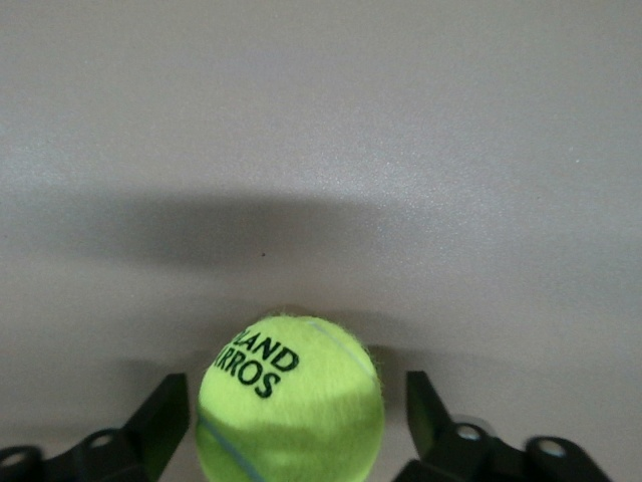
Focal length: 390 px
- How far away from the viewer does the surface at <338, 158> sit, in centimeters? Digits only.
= 16.3
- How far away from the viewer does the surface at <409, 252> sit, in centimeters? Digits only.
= 16.6
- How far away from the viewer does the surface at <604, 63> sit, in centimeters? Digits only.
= 16.1
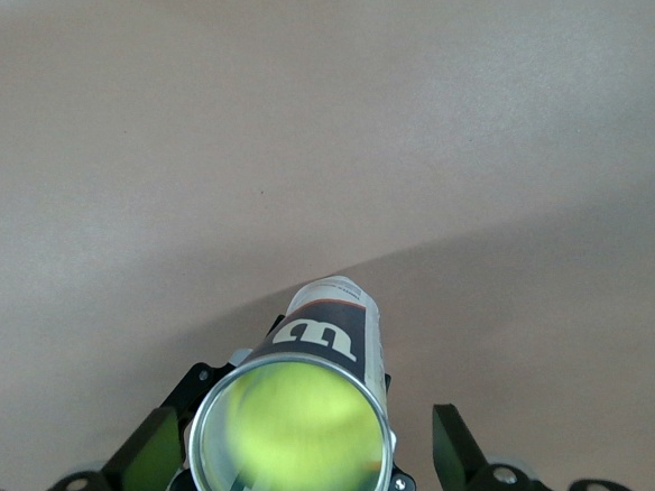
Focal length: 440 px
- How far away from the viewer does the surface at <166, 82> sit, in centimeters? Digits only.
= 34.0
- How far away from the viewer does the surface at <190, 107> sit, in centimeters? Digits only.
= 34.2
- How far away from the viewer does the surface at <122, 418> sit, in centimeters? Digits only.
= 37.7
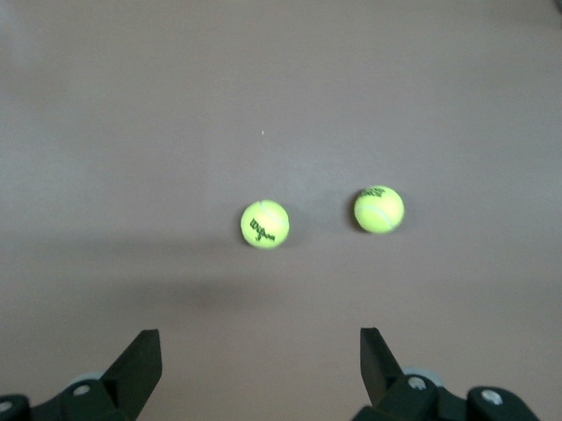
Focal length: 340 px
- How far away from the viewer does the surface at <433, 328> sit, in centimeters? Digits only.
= 52.6
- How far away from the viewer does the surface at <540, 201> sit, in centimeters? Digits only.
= 53.3
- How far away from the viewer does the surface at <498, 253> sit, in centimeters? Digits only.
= 53.0
